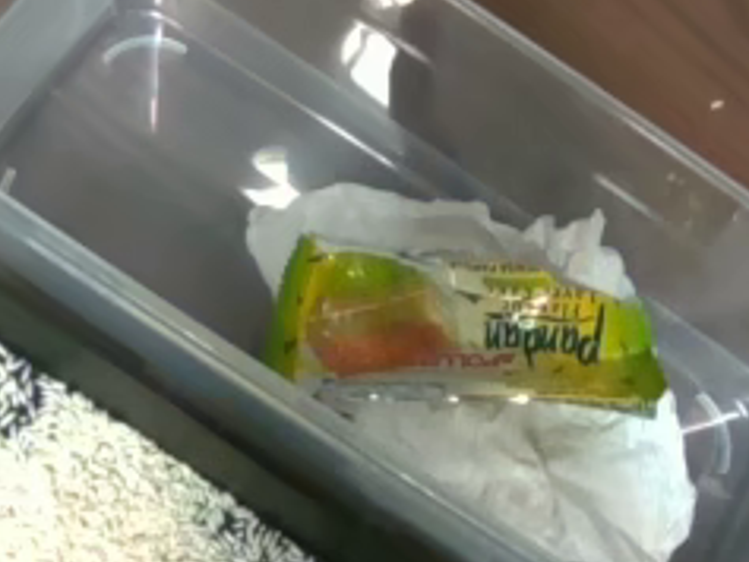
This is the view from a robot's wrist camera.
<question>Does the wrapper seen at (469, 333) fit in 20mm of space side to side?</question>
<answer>no</answer>
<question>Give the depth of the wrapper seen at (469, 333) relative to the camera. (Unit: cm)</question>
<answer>I'd say 34.8cm.</answer>
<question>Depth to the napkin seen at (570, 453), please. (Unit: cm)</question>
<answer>Its depth is about 35.6cm.</answer>
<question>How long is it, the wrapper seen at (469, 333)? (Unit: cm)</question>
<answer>around 13.0cm</answer>
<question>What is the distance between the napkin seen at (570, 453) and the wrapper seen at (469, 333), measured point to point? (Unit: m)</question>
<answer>0.056m or so.</answer>
